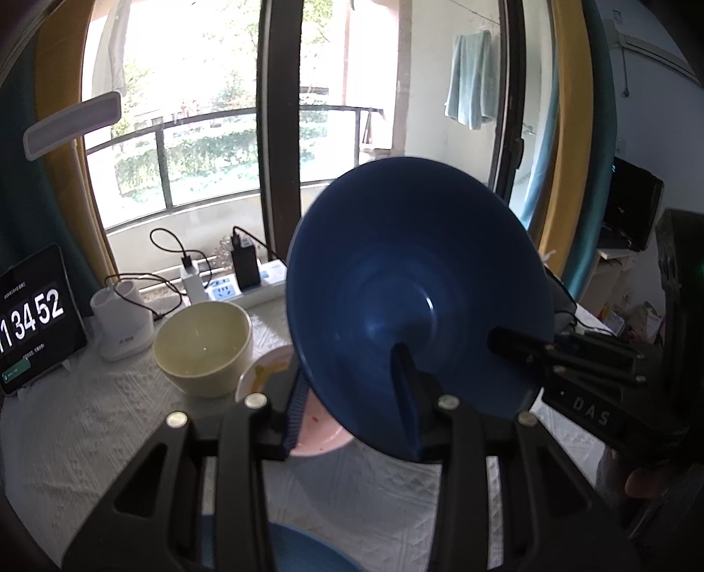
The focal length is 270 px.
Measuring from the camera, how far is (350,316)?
171 mm

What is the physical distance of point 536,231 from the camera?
85.7cm

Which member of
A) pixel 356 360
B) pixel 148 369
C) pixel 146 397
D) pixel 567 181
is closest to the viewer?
pixel 356 360

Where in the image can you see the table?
[88, 440]

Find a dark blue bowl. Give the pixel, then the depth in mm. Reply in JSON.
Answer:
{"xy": [418, 299], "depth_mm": 197}

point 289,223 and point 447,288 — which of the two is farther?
point 289,223

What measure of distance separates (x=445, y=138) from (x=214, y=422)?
2.67 meters

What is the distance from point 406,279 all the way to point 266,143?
0.40 m

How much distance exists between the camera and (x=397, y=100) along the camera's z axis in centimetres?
175.8

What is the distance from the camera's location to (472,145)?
1883mm

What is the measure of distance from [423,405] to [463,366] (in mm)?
108

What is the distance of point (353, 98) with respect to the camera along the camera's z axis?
172.7cm

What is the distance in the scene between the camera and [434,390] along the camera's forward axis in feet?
0.29

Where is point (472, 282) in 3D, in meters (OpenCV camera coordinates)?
(0.092, -0.001, 0.187)

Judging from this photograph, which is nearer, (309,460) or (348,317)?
(348,317)

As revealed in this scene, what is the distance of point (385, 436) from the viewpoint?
4.18 inches

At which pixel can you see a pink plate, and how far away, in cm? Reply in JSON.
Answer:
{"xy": [321, 436], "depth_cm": 23.1}

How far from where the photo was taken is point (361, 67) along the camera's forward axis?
5.224 ft

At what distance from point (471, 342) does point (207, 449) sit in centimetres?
17.6

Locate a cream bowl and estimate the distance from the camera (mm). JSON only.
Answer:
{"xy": [203, 348], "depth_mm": 294}

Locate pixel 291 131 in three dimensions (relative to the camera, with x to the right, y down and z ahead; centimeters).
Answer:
(-10.8, -28.5, 44.0)
